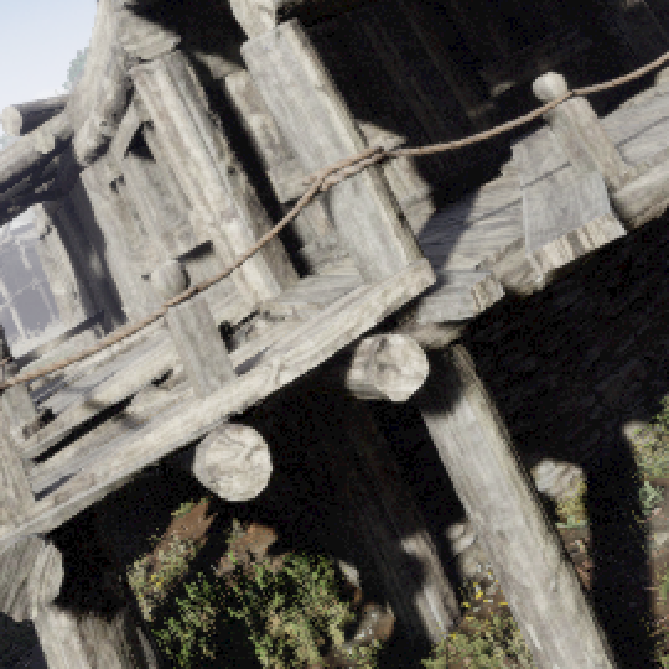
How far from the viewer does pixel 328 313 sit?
4574 millimetres

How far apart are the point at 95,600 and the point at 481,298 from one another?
2.42 metres

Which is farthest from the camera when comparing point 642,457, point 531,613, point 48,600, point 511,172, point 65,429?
point 642,457

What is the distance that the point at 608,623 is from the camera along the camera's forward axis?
6279 millimetres

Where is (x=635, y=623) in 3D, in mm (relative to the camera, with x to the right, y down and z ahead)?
(1974, 1860, 6133)

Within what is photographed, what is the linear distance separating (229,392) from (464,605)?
3.88 meters

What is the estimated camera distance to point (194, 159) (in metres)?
6.26

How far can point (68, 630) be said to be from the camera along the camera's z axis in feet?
12.7

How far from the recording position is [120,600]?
4.04 meters

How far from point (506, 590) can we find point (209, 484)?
2.07 meters

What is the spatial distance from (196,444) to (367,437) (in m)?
2.82

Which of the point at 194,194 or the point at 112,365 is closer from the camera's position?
the point at 194,194

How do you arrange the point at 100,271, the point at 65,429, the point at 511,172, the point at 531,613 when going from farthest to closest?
1. the point at 100,271
2. the point at 511,172
3. the point at 65,429
4. the point at 531,613

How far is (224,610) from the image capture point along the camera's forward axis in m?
7.40

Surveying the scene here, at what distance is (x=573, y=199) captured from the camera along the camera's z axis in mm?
4784

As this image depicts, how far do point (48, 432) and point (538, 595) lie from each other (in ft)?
11.0

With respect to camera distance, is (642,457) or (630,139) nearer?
(630,139)

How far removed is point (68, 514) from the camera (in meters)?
3.70

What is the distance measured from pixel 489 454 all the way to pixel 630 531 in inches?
101

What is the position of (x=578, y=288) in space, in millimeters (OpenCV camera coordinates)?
(2226, -495, 7778)

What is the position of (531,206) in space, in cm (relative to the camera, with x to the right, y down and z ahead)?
(120, -83, 506)

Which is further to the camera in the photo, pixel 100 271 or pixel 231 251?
pixel 100 271

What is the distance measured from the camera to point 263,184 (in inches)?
267
